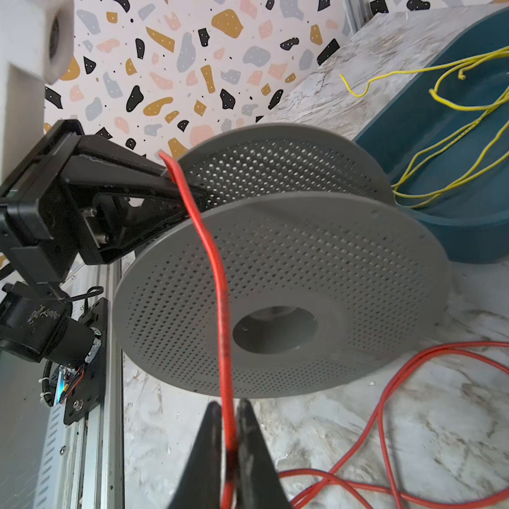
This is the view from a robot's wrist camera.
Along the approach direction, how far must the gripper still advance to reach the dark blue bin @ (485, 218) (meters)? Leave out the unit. 0.110
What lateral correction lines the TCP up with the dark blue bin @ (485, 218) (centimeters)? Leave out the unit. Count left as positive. -16.8
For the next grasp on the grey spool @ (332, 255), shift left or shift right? right
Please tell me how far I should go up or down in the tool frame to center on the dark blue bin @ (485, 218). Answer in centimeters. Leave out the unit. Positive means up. 2.2
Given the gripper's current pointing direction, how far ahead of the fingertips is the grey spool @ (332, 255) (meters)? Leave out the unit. 0.053
